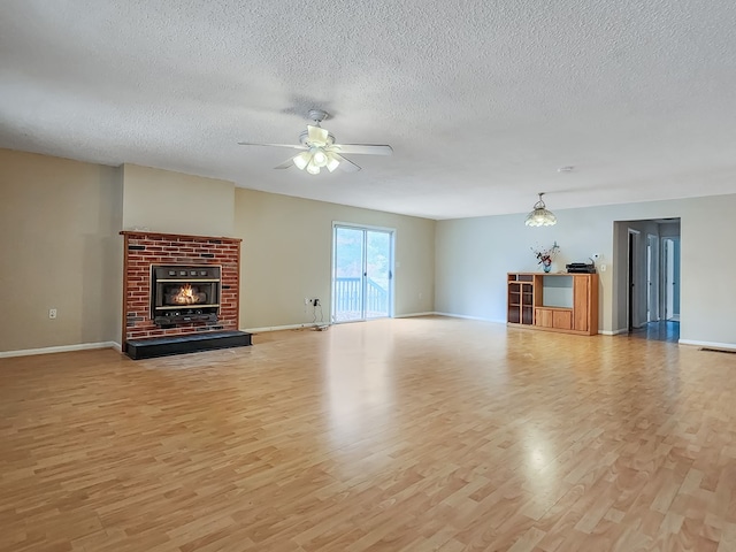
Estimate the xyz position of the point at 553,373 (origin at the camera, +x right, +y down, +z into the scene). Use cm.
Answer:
(207, 108, 464)

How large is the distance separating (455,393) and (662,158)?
3487 millimetres

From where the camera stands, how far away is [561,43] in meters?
2.38

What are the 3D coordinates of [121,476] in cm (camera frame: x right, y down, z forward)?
(-133, 108, 225)

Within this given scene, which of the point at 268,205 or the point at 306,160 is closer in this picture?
the point at 306,160

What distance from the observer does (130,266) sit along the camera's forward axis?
535 cm

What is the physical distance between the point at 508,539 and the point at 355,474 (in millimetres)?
862

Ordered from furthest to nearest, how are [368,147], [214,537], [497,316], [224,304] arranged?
1. [497,316]
2. [224,304]
3. [368,147]
4. [214,537]

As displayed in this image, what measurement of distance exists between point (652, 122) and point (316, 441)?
373 cm

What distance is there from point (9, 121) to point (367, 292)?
6.47 meters

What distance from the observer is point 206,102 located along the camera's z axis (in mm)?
3354

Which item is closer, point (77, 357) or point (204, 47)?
point (204, 47)

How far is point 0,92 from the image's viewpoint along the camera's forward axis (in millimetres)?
3238

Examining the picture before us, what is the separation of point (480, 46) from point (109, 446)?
3314 millimetres

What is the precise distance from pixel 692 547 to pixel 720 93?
2952 millimetres

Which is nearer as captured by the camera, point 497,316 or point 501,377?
point 501,377

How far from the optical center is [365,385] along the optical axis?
4.06 m

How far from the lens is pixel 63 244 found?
5.32 m

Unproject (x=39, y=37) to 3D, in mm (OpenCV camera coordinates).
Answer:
(-1907, -1386, 2426)

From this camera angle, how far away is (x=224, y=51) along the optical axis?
100 inches

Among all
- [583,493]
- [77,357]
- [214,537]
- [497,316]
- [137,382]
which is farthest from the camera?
[497,316]

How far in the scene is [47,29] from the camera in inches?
92.2

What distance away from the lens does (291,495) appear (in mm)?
2088
